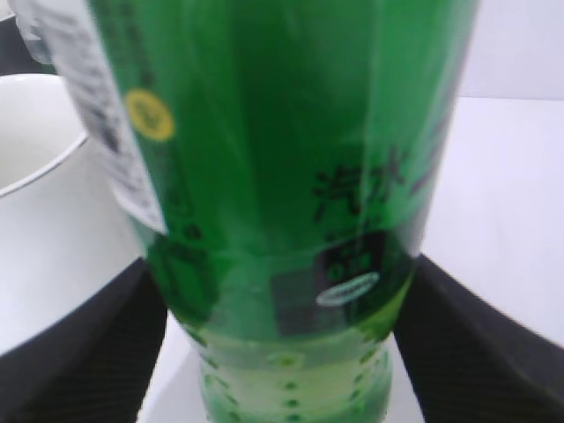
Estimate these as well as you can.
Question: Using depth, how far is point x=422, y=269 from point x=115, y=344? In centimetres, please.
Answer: 7.0

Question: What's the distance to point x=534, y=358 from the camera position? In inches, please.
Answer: 2.7

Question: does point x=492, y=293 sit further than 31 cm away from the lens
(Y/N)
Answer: N

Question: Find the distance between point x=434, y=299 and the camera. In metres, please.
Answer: 0.091

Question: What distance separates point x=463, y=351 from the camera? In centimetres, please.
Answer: 7.8

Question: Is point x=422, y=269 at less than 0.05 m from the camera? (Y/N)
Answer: N

